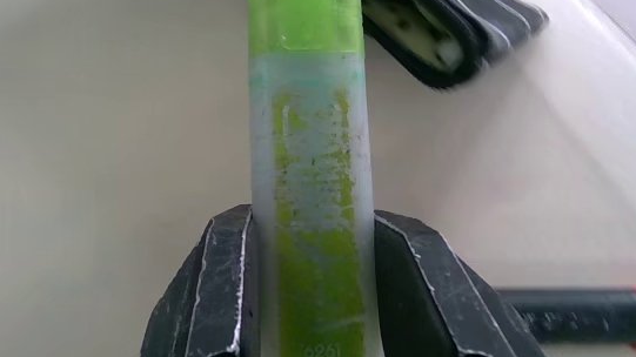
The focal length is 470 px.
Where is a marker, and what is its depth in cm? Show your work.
Position in the image: (321, 356)
Edge pixels: (253, 182), (371, 178)
Apparent size = √((371 − 253)² + (182 − 178)²) = 118 px
True size ≈ 2.2 cm
Depth = focal length × true size / apparent size = 470 × 2.2 / 118 = 8.8 cm
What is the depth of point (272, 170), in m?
0.09
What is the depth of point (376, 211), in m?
0.09
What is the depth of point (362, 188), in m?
0.09
